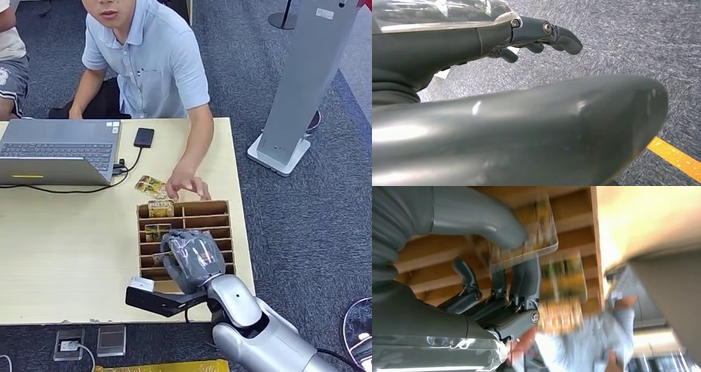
<question>distance camera the spot at (687, 338)
Tell me briefly.</question>
<answer>The spot at (687, 338) sits about 19.0 centimeters away.</answer>
